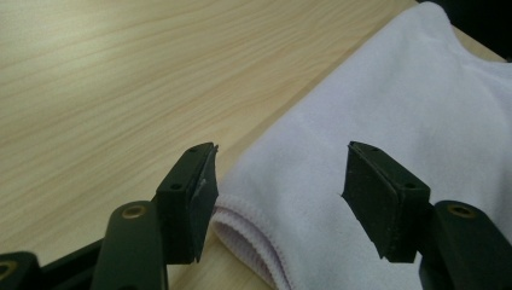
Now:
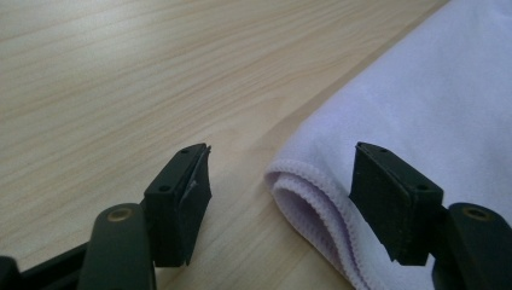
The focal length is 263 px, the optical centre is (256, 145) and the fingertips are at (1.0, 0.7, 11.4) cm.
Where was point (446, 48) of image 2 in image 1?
[380, 71]
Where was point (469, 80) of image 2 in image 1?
[402, 98]
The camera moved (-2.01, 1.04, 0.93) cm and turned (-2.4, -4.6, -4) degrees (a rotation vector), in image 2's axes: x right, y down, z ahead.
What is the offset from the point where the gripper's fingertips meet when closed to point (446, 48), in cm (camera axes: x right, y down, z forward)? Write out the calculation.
Same point in image 1: (380, 71)
Lens distortion: small
With the camera's turn undone = (380, 71) rotated by (2.4, 4.6, 4) degrees = (414, 66)
Shift in x = 414 - 446 = -32 px
Pixels from centre = 414 - 256 = 158 px
Depth = (focal length * move right - pixels from centre * move ahead) / shift = (263 * (-2.01) - 158 * 0.93) / (-32) = (-528.63 - 146.94) / (-32) = -675.57 / (-32) = 21.1 cm
Right of the camera ≈ 15.4 cm
Down from the camera ≈ -7.8 cm
Offset = (right, down, depth) - fingertips = (15.4, -7.8, 21.1) - (1.0, 0.7, 11.4) = (14.4, -8.5, 9.7) cm
Between the fingers? no
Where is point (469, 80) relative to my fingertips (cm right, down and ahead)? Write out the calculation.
Same point in image 1: (402, 98)
Lens distortion: small
With the camera's turn undone = (402, 98) rotated by (2.4, 4.6, 4) degrees = (436, 96)
Shift in x = 436 - 469 = -33 px
Pixels from centre = 436 - 256 = 180 px
Depth = (focal length * move right - pixels from centre * move ahead) / shift = (263 * (-2.01) - 180 * 0.93) / (-33) = (-528.63 - 167.4) / (-33) = -696.03 / (-33) = 21.1 cm
Right of the camera ≈ 17.3 cm
Down from the camera ≈ -5.3 cm
Offset = (right, down, depth) - fingertips = (17.3, -5.3, 21.1) - (1.0, 0.7, 11.4) = (16.3, -6.0, 9.7) cm
Between the fingers? no
